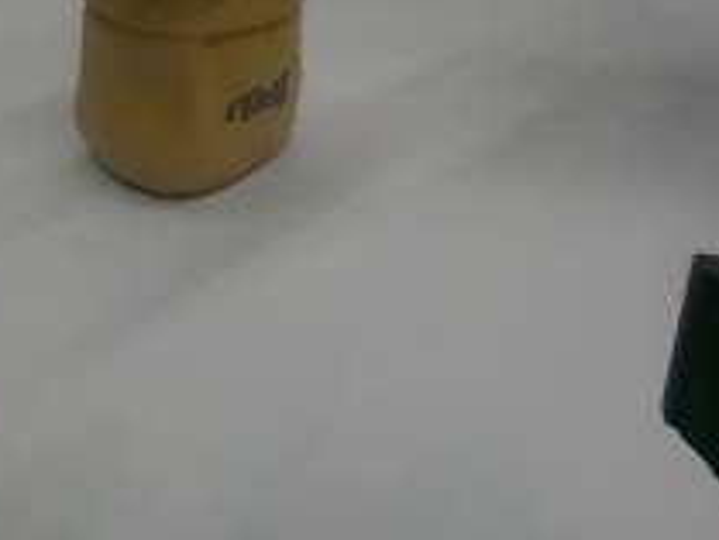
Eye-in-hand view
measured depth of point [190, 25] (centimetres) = 22
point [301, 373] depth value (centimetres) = 21
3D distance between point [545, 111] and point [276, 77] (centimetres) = 14
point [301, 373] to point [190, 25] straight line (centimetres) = 11
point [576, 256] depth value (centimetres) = 26
